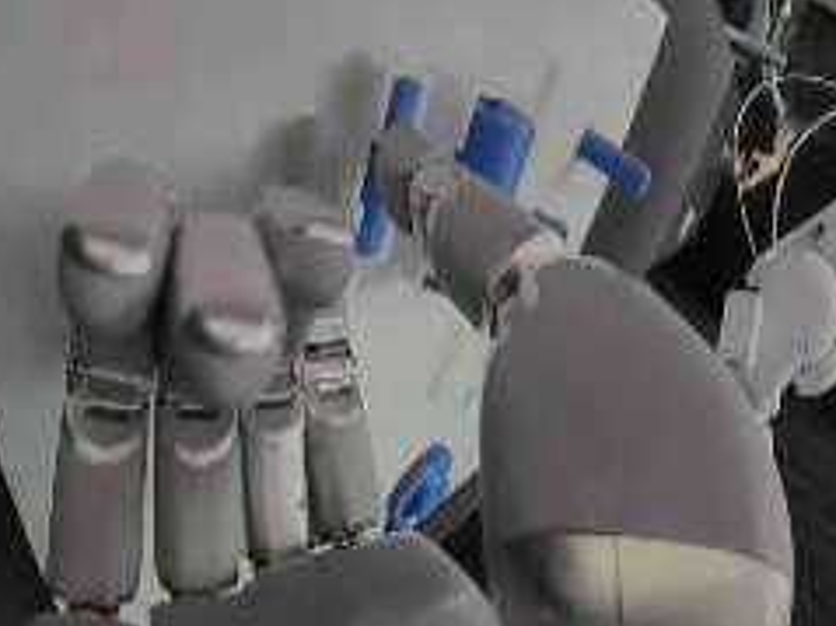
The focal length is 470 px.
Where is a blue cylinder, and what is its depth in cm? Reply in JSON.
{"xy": [501, 138], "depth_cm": 15.1}
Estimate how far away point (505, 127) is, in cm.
15.0
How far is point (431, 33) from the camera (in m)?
0.145
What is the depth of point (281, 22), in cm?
11.0
